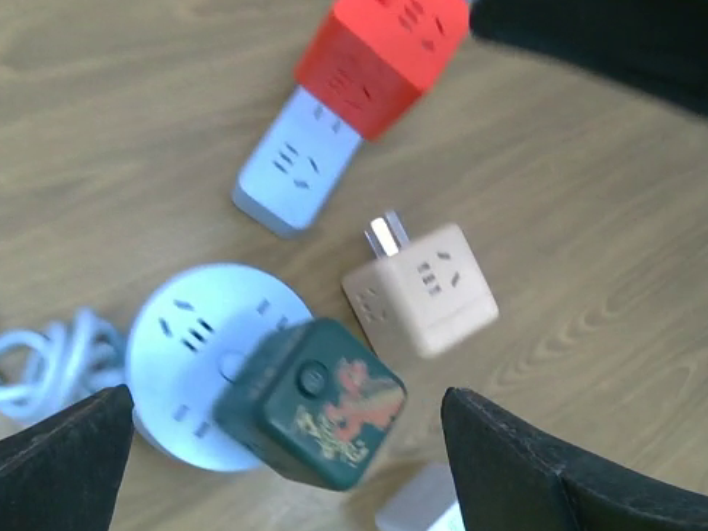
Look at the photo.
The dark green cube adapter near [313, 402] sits 22.8 cm from the camera.
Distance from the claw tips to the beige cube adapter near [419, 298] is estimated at 15.4 cm.
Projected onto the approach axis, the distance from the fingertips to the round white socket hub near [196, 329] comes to 9.1 cm.
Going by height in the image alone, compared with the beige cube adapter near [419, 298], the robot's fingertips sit lower.
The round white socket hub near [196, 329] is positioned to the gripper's left.
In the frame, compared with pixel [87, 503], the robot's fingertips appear higher.
